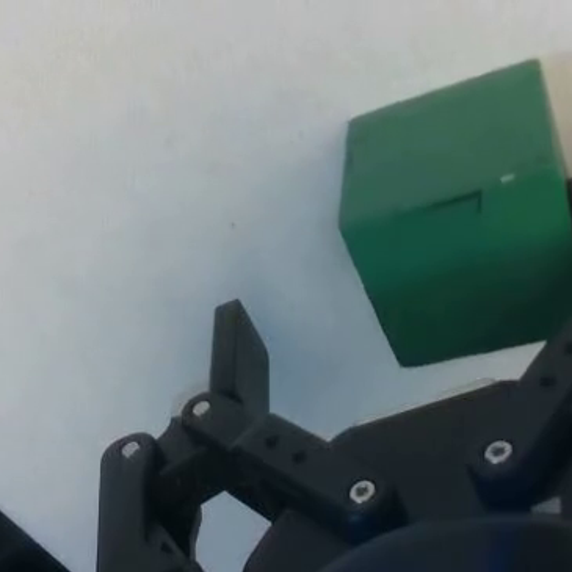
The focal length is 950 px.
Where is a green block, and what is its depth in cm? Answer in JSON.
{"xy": [463, 212], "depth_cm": 21.5}
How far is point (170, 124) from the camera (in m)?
0.265
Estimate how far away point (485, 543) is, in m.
0.119
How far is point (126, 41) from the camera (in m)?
0.250
